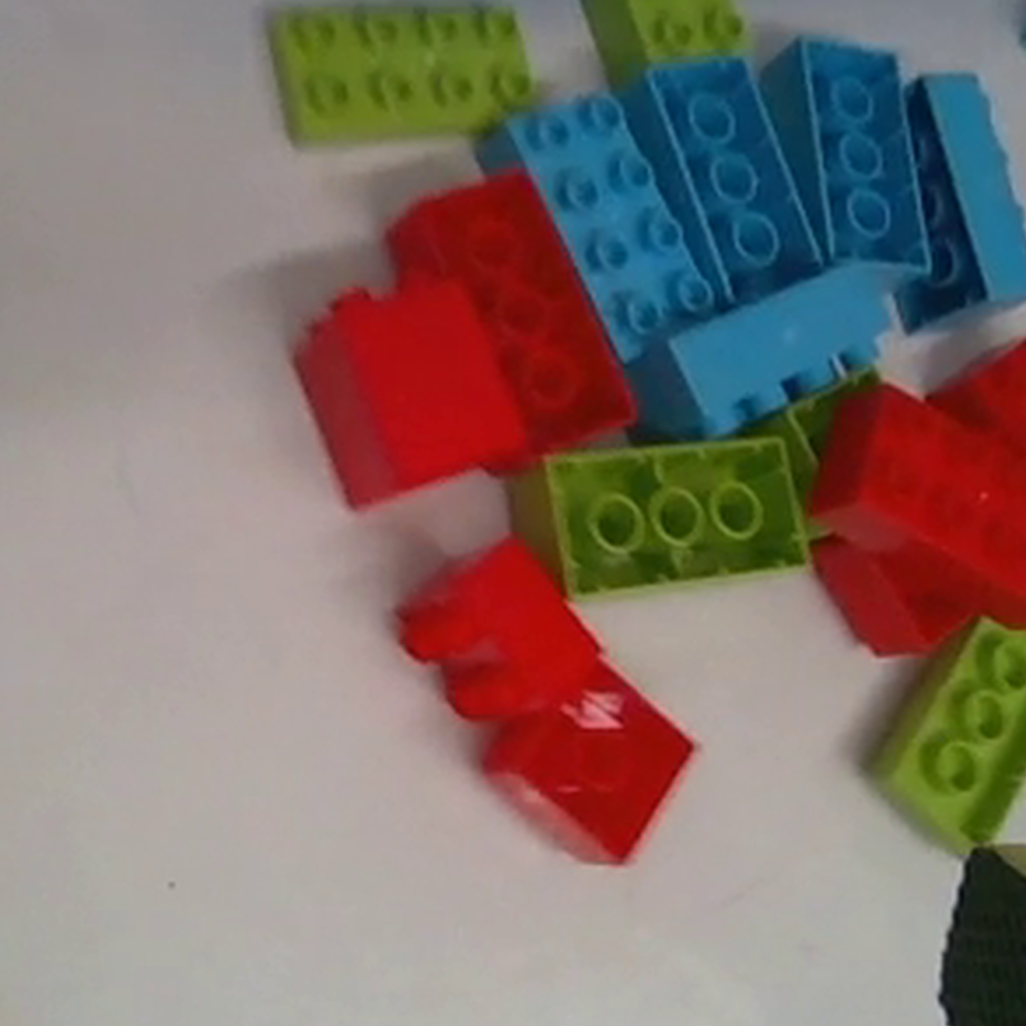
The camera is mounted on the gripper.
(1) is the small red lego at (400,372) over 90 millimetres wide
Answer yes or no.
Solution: No
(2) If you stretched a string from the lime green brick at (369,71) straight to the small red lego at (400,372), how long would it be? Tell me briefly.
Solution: Just about 83 millimetres.
